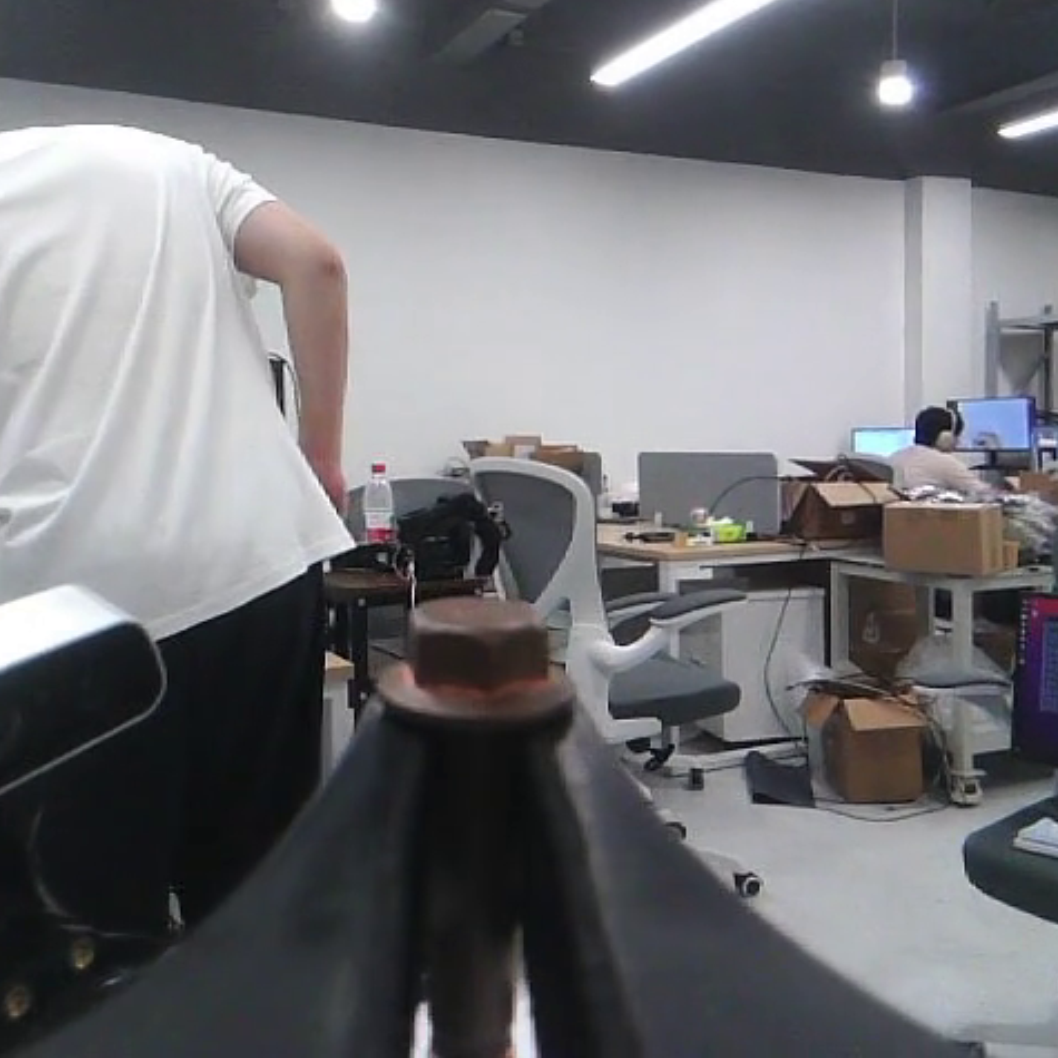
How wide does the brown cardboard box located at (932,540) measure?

approx. 21.7 centimeters

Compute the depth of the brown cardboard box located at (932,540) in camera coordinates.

approx. 359.6 centimeters

